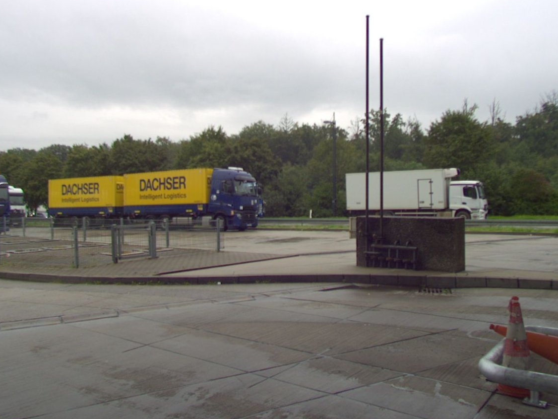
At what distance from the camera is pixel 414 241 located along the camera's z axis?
10.1 meters

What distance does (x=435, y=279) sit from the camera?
9.23 meters

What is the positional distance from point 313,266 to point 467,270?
126 inches

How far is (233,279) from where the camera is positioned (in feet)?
31.1

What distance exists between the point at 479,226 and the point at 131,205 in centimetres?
2290

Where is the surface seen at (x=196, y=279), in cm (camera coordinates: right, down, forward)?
(-161, 131, 950)

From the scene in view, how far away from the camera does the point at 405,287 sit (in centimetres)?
929

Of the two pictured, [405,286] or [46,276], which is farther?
[46,276]

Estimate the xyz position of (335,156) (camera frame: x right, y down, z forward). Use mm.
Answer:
(5422, -5060, 48217)

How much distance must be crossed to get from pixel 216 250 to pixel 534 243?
1285cm

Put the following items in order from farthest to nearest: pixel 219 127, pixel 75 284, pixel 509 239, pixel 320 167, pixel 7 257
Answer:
1. pixel 219 127
2. pixel 320 167
3. pixel 509 239
4. pixel 7 257
5. pixel 75 284

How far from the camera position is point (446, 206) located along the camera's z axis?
3620 centimetres

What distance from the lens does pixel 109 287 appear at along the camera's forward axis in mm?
9471

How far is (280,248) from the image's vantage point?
17948 millimetres

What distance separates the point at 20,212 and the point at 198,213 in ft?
76.8

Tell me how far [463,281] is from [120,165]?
54.0 meters

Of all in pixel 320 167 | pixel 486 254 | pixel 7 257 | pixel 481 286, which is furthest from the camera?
pixel 320 167

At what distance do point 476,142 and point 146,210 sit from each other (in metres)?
28.6

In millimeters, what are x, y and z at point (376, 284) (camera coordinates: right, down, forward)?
(1830, 1374, 9447)

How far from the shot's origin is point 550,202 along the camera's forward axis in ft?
136

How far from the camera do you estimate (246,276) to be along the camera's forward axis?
9.61 m

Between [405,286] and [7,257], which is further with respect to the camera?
[7,257]
